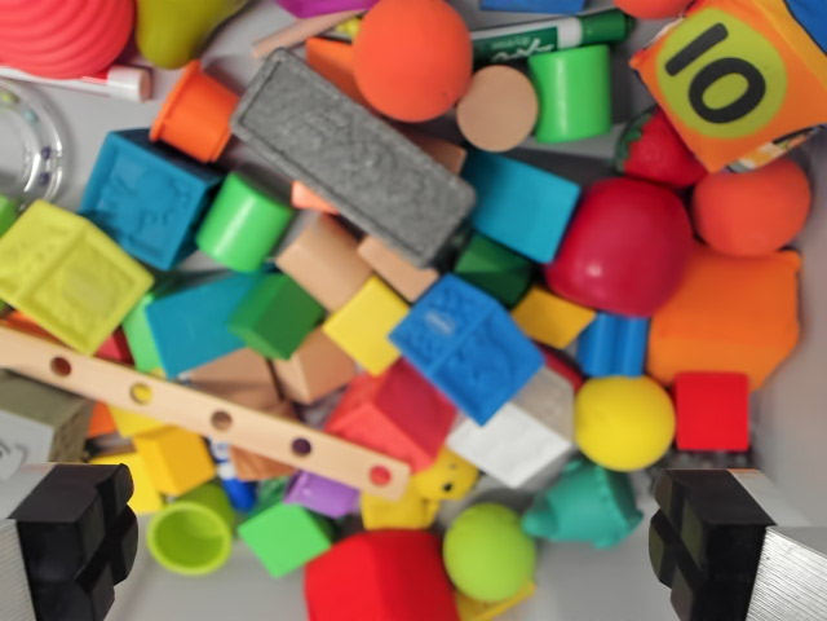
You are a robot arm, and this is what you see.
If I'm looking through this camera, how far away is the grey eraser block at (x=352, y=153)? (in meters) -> 0.34 meters
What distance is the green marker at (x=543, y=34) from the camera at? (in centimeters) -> 36 centimeters
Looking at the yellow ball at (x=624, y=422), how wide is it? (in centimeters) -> 6 centimeters
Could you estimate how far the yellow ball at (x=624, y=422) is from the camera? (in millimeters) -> 399 millimeters
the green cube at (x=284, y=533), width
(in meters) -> 0.05 meters
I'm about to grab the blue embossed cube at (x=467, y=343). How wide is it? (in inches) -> 2 inches
